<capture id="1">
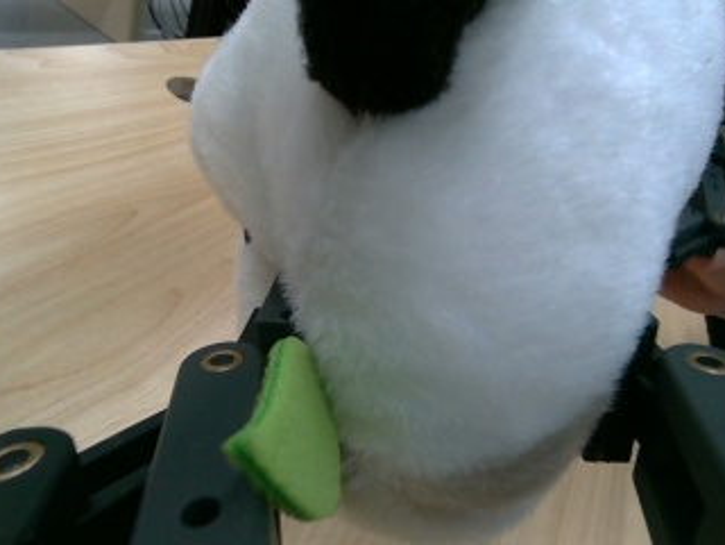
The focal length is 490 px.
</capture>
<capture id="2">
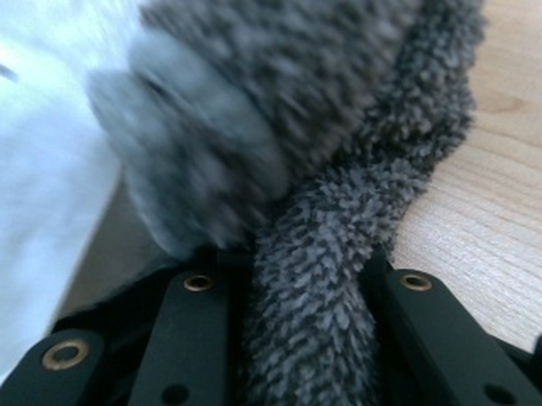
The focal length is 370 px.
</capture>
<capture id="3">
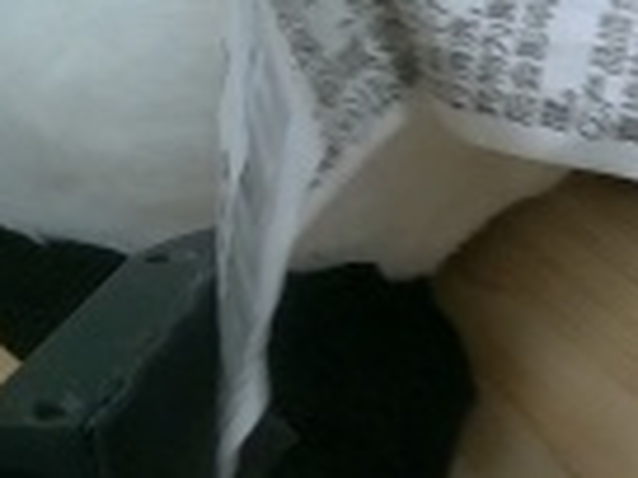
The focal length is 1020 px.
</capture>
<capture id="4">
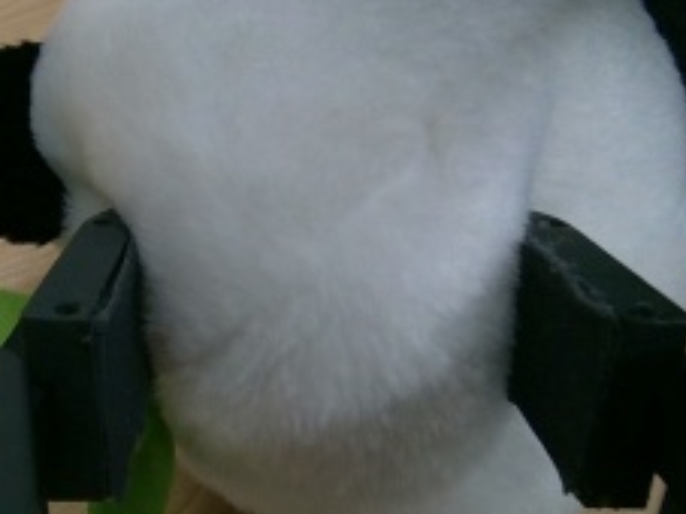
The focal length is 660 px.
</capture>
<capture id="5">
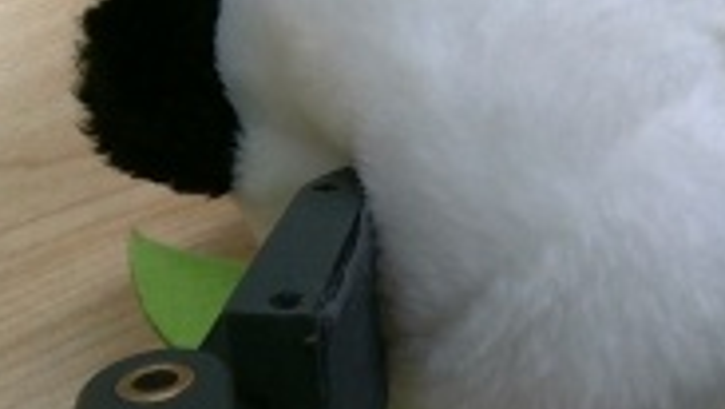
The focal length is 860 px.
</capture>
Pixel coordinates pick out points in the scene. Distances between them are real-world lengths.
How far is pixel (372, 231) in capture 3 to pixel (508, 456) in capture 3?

Pixel (372, 231) in capture 3 and pixel (508, 456) in capture 3 are 5.2 cm apart.

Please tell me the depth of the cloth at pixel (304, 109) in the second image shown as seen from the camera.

The depth of the cloth at pixel (304, 109) in the second image shown is 7.7 cm.

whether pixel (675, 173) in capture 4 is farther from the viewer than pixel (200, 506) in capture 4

Nope

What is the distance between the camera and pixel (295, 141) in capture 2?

The z-distance from the camera to pixel (295, 141) in capture 2 is 8.0 cm.

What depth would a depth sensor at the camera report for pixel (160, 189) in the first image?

The picture puts pixel (160, 189) in the first image at a depth of 32.1 cm.

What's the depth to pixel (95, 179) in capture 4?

The z-distance from the camera to pixel (95, 179) in capture 4 is 10.6 cm.

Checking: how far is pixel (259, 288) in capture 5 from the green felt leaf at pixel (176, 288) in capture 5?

The Euclidean distance from pixel (259, 288) in capture 5 to the green felt leaf at pixel (176, 288) in capture 5 measures 6.8 cm.

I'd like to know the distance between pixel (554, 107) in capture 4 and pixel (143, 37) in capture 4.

Pixel (554, 107) in capture 4 and pixel (143, 37) in capture 4 sit about 6.6 cm from each other.

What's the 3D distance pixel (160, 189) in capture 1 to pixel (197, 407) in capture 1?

The actual distance between pixel (160, 189) in capture 1 and pixel (197, 407) in capture 1 is close to 28.7 cm.

